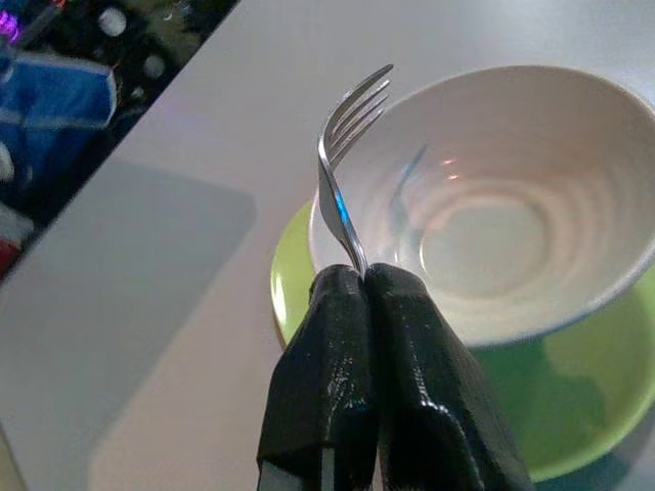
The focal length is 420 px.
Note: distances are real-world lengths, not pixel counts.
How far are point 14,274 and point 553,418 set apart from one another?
649 millimetres

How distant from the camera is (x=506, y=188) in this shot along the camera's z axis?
0.21 meters

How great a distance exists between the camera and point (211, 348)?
302 millimetres

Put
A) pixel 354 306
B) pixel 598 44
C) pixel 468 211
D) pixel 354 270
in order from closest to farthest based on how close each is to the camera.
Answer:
1. pixel 354 306
2. pixel 354 270
3. pixel 468 211
4. pixel 598 44

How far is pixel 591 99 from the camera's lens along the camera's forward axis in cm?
16.9

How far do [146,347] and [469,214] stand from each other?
0.895 feet

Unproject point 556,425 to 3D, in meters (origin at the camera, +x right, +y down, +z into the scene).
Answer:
(0.091, 0.073, 0.169)

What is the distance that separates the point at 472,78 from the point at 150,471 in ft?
1.01

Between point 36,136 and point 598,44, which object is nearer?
point 598,44

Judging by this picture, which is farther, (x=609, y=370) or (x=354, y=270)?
(x=609, y=370)

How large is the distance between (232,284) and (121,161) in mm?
366

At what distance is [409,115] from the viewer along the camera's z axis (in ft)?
0.70

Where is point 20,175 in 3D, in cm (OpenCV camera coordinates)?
(-47.3, -10.7, 63.2)

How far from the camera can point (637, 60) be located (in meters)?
0.25

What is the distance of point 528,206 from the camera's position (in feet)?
0.65

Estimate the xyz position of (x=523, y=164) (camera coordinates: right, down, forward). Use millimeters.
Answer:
(92, -39, 199)

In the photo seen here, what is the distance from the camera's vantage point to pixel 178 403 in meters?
0.29

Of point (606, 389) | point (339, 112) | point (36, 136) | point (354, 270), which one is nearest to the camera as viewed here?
point (354, 270)

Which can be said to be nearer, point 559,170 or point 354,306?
point 354,306

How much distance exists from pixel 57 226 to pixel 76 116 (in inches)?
8.61

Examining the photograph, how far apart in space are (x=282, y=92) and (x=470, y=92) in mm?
287

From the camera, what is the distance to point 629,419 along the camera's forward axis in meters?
0.16

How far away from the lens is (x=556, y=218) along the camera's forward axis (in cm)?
18.6
